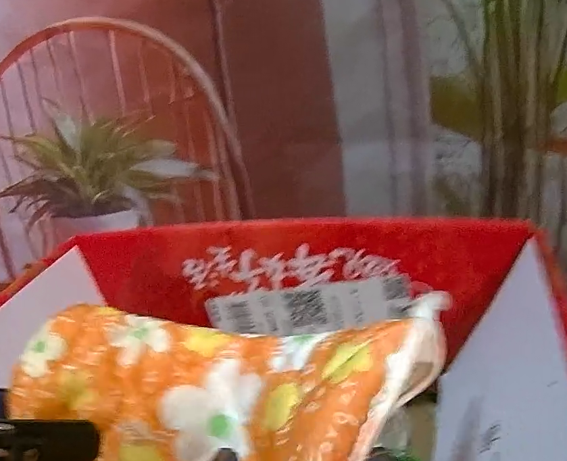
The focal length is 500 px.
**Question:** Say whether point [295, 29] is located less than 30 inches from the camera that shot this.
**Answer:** yes

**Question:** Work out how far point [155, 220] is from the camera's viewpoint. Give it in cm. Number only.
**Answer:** 62.0

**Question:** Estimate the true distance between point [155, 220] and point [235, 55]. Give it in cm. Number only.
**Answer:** 22.8

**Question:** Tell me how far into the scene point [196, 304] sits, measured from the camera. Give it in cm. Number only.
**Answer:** 33.3

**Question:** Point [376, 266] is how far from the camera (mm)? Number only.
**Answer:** 285

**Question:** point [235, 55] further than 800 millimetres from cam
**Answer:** no

